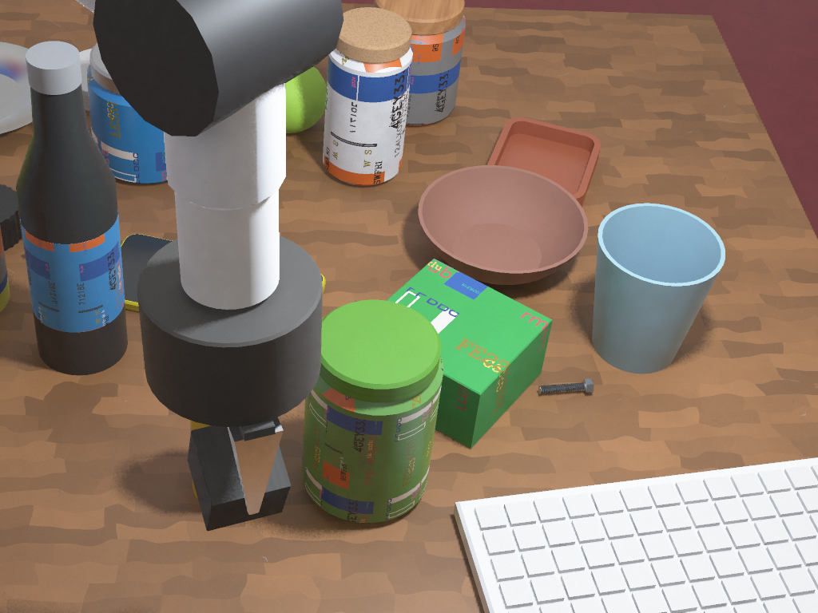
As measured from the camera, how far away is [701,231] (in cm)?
93.7

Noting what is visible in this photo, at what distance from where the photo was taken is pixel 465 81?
3.979 ft

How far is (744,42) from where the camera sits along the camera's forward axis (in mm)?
2528

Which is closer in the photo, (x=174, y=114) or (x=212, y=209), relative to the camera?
(x=174, y=114)

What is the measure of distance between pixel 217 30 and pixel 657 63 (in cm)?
85.4

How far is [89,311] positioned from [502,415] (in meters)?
0.281

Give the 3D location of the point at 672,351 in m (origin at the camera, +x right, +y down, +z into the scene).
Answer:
(0.184, 0.031, 0.948)

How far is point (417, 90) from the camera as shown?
1.122 meters

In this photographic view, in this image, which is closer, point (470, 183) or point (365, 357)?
point (365, 357)

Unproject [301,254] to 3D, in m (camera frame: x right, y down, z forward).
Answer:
(-0.049, -0.024, 0.616)

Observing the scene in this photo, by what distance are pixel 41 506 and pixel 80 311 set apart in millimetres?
127

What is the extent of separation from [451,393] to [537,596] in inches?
5.81

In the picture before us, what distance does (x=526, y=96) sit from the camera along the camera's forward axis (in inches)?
47.37

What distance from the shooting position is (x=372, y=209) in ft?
3.500

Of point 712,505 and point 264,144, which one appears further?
point 712,505

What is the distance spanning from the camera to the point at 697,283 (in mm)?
887

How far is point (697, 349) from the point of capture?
0.981 m
